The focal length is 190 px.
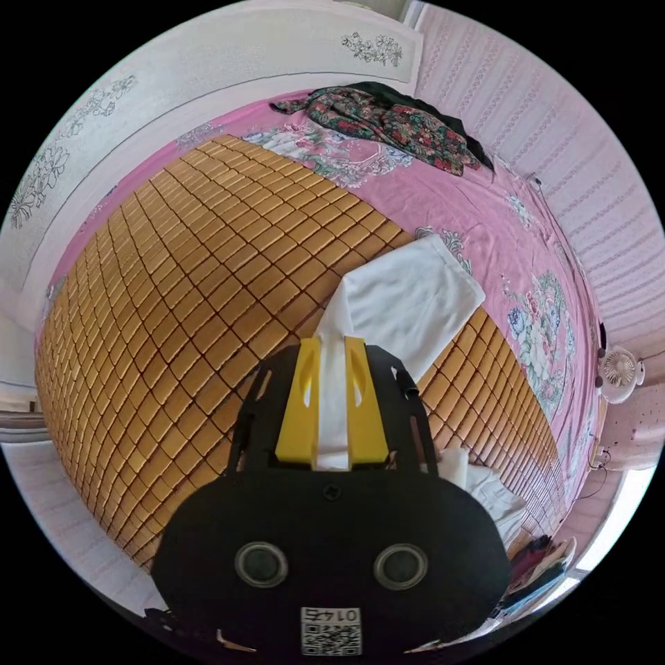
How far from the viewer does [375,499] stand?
0.041 m

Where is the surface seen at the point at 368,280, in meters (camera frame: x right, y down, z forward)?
(0.042, -0.066, 0.213)

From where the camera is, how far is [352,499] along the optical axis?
0.136ft

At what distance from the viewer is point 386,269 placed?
22.0 cm

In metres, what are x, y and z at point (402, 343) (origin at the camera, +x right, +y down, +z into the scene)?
(0.081, 0.006, 0.209)

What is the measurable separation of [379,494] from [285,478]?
0.027m

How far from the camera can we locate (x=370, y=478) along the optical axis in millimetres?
46

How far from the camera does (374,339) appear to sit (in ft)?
0.674

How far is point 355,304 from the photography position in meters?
0.207

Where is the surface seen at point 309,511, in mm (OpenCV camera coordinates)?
(-6, 45, 38)

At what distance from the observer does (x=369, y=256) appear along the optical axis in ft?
0.760

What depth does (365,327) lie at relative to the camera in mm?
206

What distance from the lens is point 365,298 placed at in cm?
21.0
